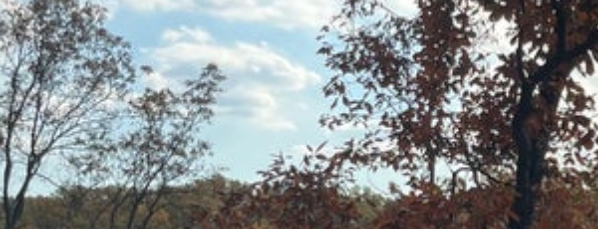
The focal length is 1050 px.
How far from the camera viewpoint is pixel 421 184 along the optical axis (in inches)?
314

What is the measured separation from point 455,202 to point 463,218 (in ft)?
1.83

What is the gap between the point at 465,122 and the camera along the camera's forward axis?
895cm

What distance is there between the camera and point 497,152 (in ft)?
28.9

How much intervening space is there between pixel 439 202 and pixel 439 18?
2114mm

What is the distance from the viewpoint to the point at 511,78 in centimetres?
830

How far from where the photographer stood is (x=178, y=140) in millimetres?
26607

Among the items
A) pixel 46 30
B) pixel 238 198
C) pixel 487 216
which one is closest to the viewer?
pixel 487 216

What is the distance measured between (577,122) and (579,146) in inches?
16.1

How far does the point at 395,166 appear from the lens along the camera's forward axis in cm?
1004

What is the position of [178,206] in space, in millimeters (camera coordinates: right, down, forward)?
(-3130, 2422, 28454)

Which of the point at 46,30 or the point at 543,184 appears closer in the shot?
the point at 543,184

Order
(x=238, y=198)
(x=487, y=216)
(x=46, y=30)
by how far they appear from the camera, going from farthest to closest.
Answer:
(x=46, y=30) > (x=238, y=198) > (x=487, y=216)

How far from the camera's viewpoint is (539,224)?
785 cm

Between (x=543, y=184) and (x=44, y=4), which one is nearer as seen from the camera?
(x=543, y=184)

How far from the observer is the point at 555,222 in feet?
25.4

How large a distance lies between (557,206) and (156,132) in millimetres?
19179

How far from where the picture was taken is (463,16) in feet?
30.3

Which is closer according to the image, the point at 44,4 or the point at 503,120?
the point at 503,120

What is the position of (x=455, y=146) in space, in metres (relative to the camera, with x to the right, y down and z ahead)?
(1.37, 0.28, 9.18)

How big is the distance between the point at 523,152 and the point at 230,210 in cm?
279

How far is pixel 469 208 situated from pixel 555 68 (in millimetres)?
1205

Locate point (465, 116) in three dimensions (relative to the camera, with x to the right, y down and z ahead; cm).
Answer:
(142, 1, 898)
